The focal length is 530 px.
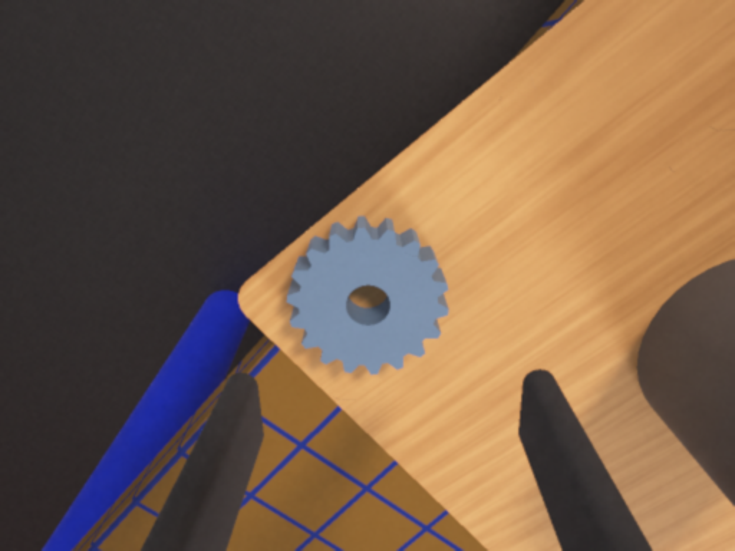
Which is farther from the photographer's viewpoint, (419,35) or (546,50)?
(419,35)

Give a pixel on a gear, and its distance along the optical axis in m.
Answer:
(371,325), 0.194 m

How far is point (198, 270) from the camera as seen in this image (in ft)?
3.147

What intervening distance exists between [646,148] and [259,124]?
76.0cm

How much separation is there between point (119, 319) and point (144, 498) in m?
0.835

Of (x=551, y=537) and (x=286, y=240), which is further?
(x=286, y=240)

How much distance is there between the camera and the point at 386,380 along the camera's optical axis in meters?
0.221

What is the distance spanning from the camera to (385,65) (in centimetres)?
83.0

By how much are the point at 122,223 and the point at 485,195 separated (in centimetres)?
87.5

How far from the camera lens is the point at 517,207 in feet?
0.633

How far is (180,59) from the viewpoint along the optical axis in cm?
82.5

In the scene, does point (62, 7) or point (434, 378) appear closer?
point (434, 378)

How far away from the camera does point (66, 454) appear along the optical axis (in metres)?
1.114

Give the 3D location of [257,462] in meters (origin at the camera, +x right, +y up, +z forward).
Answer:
(-0.050, -0.085, 0.237)

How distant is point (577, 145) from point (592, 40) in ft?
0.110

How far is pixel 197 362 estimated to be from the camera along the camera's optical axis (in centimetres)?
75.0

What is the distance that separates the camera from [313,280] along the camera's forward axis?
18.7 centimetres

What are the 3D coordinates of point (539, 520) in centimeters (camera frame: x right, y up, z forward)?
(8.2, -11.7, 25.1)
